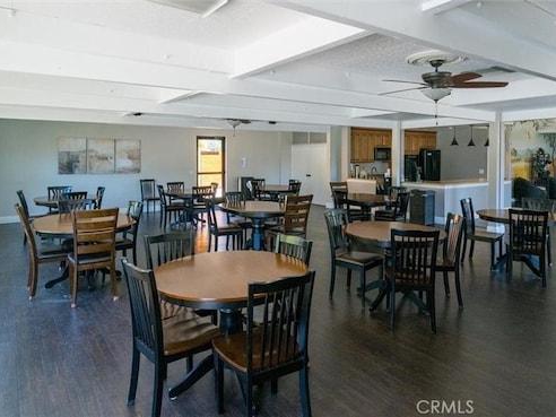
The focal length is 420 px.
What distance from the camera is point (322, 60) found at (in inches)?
180

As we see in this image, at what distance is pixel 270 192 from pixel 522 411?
288 inches

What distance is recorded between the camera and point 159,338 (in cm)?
223

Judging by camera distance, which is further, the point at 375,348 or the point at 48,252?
the point at 48,252

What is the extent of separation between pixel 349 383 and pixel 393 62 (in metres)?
3.42

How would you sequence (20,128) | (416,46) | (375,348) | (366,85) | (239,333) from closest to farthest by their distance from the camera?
1. (239,333)
2. (375,348)
3. (416,46)
4. (366,85)
5. (20,128)

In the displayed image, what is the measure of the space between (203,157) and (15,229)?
5183 mm

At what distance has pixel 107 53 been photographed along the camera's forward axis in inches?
140

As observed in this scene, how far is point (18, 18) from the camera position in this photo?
128 inches

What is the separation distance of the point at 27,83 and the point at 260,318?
4412 millimetres

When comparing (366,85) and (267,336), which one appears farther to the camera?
(366,85)

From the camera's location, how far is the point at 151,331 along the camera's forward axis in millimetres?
2277

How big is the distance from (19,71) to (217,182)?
881 cm

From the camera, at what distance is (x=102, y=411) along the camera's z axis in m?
2.45

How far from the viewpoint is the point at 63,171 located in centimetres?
1014

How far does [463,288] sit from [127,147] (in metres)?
9.01

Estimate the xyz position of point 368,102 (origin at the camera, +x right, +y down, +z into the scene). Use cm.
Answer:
(132, -154, 609)

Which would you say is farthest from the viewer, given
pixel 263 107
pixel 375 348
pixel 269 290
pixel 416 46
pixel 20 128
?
pixel 20 128

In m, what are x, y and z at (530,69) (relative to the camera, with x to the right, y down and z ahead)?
(2.20, -1.21, 3.63)

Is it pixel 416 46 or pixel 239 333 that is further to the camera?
pixel 416 46

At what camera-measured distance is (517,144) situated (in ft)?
46.4

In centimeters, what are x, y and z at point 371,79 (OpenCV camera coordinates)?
(125, -172, 560)

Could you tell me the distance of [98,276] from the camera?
5.24 meters
